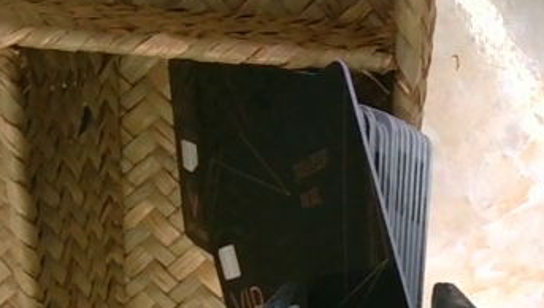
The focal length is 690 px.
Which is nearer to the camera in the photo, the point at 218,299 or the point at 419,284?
the point at 419,284

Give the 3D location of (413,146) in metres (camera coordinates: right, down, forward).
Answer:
(0.029, -0.001, 0.138)

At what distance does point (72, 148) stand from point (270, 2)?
6.1 centimetres

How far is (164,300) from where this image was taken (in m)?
0.218

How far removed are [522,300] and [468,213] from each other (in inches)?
1.41

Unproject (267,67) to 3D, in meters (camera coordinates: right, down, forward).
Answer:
(0.000, -0.017, 0.142)

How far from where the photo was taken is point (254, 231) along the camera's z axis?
0.506 ft

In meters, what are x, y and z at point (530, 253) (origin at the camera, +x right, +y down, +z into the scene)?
(0.082, 0.031, 0.206)

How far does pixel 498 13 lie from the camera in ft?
0.620

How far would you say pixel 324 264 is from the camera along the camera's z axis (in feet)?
0.451

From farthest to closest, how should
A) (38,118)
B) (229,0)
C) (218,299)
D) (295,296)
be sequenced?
(218,299) → (229,0) → (38,118) → (295,296)

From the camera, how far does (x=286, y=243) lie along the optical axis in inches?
5.74

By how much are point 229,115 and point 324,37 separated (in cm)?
2.7

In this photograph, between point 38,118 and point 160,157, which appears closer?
point 38,118

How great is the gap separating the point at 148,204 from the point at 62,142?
0.040 m

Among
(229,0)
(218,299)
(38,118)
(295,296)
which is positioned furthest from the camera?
(218,299)

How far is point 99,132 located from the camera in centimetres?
19.1

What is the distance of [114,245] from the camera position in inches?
8.05

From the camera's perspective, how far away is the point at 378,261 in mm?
129

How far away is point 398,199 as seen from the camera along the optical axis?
0.436 feet

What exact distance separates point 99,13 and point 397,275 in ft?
0.292

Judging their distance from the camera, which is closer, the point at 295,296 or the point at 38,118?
the point at 295,296

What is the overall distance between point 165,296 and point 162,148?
0.156ft
